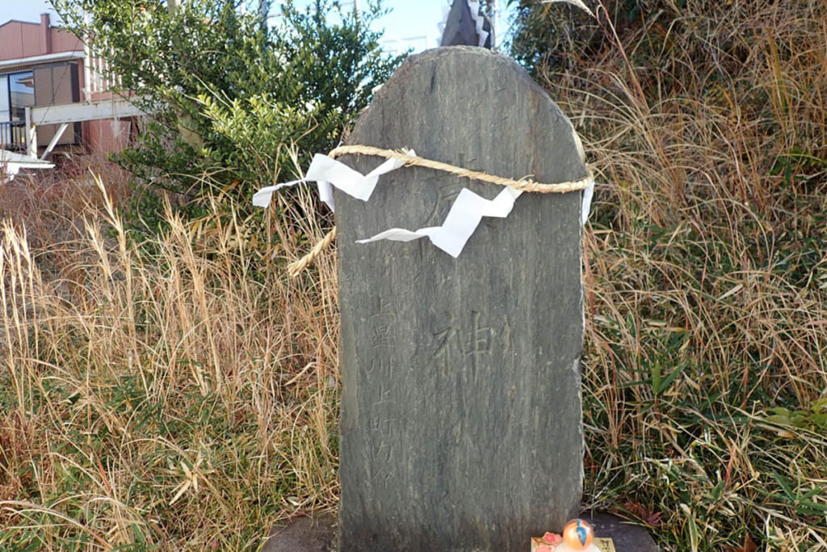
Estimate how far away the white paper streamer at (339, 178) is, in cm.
126.5
